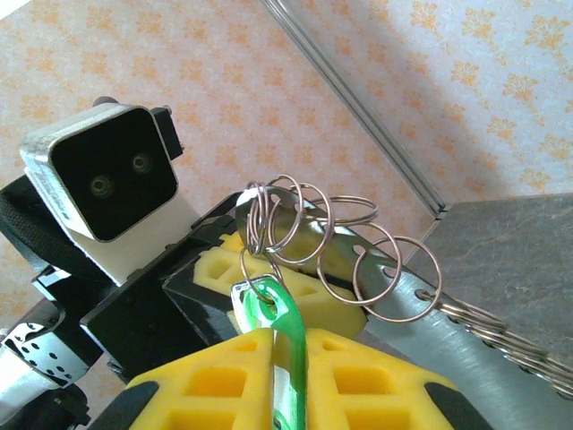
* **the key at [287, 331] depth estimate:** 86 mm
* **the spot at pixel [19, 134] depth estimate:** 659 mm
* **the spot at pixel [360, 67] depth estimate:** 792 mm
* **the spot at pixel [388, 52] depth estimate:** 702 mm
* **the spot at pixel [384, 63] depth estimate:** 730 mm
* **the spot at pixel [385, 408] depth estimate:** 58 mm
